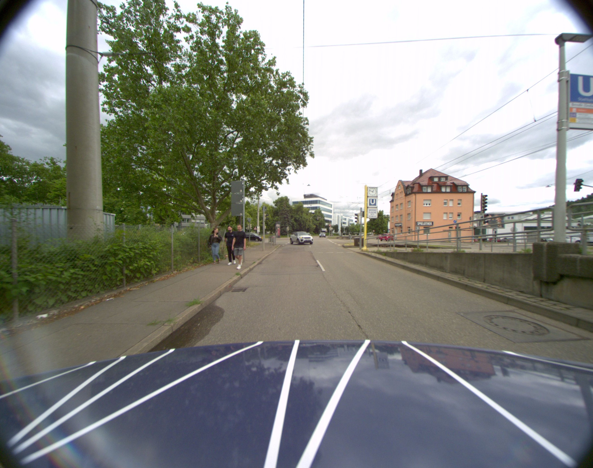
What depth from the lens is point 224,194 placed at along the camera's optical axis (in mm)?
24297

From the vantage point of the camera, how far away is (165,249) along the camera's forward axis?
6951mm

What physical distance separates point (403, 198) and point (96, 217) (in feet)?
202

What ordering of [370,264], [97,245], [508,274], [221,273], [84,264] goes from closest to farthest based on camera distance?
[84,264], [508,274], [97,245], [221,273], [370,264]

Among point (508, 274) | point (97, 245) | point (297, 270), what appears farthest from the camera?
point (297, 270)

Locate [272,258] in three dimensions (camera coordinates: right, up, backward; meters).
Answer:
(-1.64, -1.42, -13.48)

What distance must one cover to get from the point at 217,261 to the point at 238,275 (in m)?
2.16

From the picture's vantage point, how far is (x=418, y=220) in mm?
50545

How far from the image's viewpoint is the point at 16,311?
331 centimetres

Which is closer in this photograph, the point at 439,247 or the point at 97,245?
the point at 97,245

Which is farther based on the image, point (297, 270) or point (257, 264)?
point (257, 264)

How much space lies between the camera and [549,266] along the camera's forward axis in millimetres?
3755

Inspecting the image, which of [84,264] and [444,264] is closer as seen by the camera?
[84,264]

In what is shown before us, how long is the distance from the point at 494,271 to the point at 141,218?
64.7 feet

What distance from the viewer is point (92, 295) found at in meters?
4.41

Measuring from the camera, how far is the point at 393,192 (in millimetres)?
63532

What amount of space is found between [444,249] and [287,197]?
6457 centimetres

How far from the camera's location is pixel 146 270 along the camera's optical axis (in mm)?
5544

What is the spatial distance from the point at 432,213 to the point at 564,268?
5485 centimetres

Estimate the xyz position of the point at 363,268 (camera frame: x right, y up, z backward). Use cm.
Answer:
(274, -135, -868)

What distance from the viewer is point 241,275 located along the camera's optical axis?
771 centimetres

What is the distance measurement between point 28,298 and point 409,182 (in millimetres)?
65548

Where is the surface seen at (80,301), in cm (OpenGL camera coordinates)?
(-443, -132, -425)
